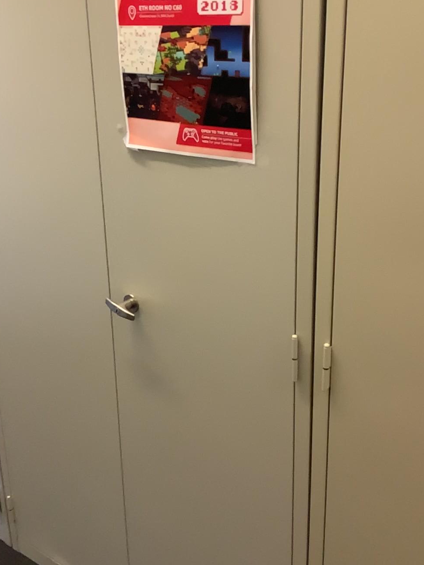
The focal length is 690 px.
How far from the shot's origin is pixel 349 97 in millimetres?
1036

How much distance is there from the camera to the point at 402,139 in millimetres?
1008

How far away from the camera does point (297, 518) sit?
54.5 inches

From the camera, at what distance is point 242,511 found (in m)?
1.48

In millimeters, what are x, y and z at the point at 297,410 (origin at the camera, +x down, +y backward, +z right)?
(234, -1298, 157)

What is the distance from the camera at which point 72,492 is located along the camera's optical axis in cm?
189

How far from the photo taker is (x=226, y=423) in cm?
143

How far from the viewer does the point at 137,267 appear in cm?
144

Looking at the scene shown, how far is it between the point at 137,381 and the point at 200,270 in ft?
1.18

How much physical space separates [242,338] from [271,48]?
1.77 feet

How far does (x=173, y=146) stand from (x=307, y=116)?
29 cm

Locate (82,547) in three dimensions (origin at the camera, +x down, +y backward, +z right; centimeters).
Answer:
(72, -195, -35)

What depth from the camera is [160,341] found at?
4.83 ft

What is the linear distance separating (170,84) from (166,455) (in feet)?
2.73

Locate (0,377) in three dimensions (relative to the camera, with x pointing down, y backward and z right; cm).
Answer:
(26, -193, -59)

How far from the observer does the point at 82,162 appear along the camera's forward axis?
1445 mm

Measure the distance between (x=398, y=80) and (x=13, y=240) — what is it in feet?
3.45

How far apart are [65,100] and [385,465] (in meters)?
0.94
